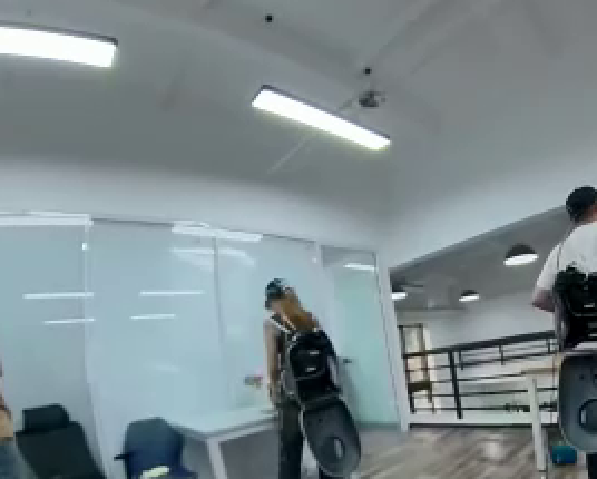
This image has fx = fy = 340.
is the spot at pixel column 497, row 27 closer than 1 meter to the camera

no

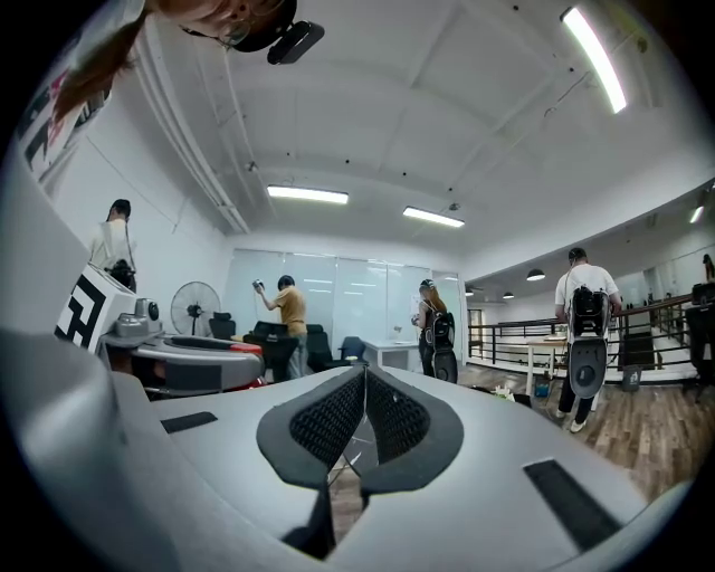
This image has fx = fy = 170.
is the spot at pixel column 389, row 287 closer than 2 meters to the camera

no

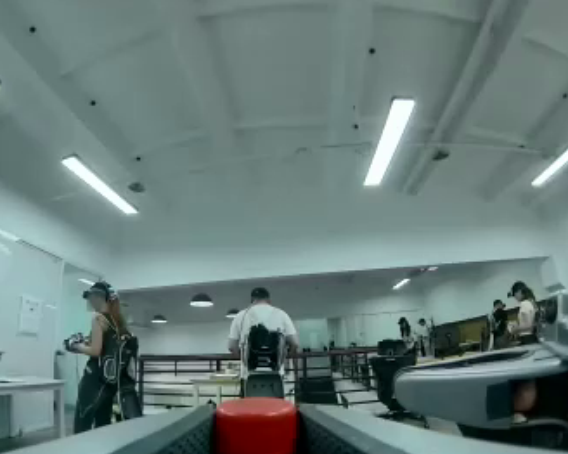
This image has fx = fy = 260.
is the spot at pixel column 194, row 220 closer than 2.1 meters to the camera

no

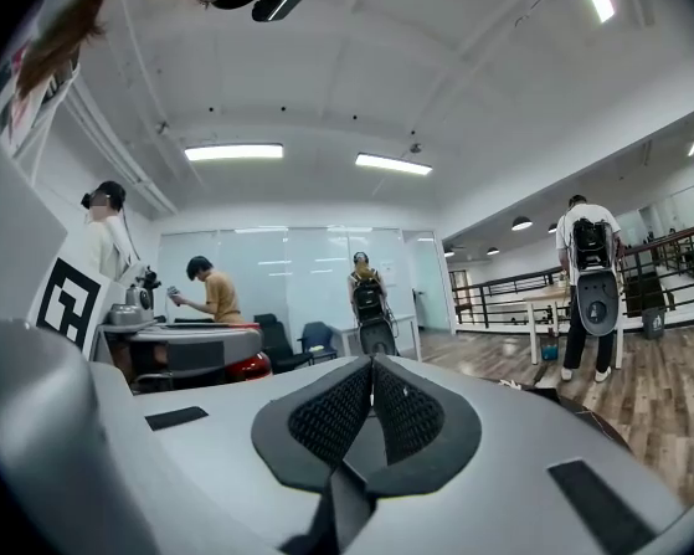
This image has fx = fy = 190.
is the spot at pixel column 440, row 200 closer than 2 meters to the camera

no

